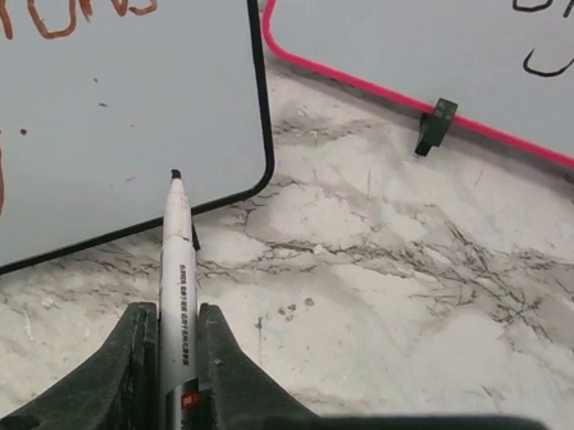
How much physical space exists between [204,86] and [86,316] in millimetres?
155

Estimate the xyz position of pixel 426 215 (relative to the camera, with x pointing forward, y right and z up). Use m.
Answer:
(0.401, 0.093, -0.001)

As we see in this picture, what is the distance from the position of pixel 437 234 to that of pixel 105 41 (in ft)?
0.817

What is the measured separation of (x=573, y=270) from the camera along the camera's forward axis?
40.3cm

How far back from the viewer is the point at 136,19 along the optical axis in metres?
0.273

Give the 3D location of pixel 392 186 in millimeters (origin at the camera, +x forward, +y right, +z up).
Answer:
(407, 72, 20)

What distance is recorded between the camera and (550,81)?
0.391 m

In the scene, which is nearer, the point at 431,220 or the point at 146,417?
the point at 146,417

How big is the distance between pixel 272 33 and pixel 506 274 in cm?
23.3

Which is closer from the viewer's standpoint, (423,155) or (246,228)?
(246,228)

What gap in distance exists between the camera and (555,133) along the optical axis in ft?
1.309

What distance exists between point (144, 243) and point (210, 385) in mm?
278

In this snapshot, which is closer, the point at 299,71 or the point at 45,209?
the point at 45,209

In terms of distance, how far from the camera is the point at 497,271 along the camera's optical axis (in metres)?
0.392

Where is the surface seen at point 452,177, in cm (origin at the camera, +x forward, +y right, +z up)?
(41.9, 11.5, 2.6)

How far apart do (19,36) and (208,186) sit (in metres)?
0.132

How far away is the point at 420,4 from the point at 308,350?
0.239 meters

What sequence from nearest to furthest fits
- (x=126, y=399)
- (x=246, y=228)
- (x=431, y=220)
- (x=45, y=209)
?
(x=126, y=399), (x=45, y=209), (x=246, y=228), (x=431, y=220)

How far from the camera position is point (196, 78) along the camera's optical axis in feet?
0.985

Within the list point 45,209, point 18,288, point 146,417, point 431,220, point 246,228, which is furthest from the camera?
point 431,220

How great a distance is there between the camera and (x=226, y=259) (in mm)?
359

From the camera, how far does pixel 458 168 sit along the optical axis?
42.3 cm

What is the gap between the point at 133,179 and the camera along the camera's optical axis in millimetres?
311
